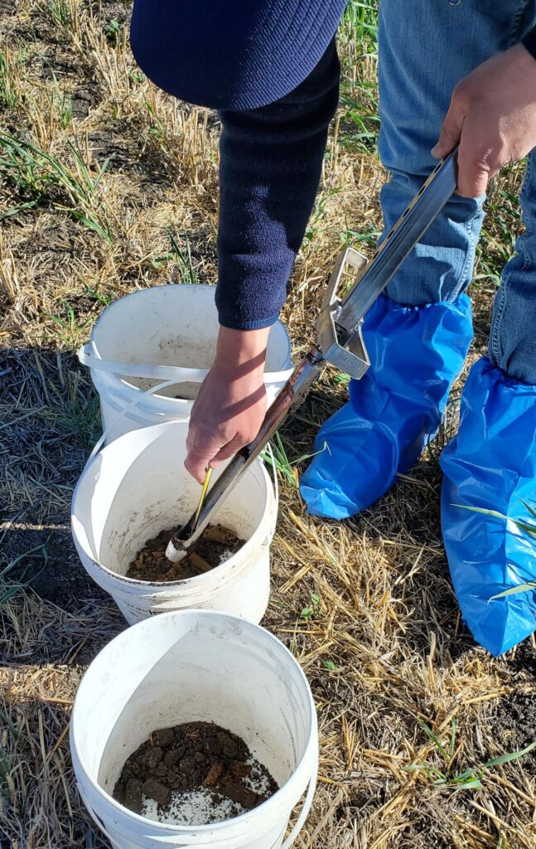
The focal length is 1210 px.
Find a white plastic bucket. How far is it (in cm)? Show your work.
Position in the image: (164, 355)
Edges: (91, 374), (282, 326)
Size in the image = √((282 − 91)² + (374 − 326)²) = 197 px
Actual size ≈ 30.7 cm
Distance from the camera = focal length × actual size / size in the image = 1210 × 30.7 / 197 = 188.6 cm
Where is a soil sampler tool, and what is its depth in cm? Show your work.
Position in the image: (332, 335)
Edges: (173, 560), (455, 148)
Size in the image = √((455 − 173)² + (560 − 148)²) = 499 px
Actual size ≈ 54.7 cm
Distance from the camera = focal length × actual size / size in the image = 1210 × 54.7 / 499 = 132.6 cm
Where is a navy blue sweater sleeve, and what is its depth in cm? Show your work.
Position in the image: (270, 192)
Edges: (234, 327), (333, 40)
Size in the image = √((333 − 234)² + (327 − 40)²) = 304 px
Actual size ≈ 33.5 cm
Distance from the camera = focal length × actual size / size in the image = 1210 × 33.5 / 304 = 133.3 cm
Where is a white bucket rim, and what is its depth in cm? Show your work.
Position in the image: (224, 822)
Edges: (90, 779), (306, 679)
Size in the image = √((306 − 90)² + (779 − 679)²) = 238 px
Actual size ≈ 24.8 cm
Distance from the camera = focal length × actual size / size in the image = 1210 × 24.8 / 238 = 126.1 cm
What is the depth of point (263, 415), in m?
1.444
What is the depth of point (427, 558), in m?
1.808
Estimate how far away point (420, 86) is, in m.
1.580
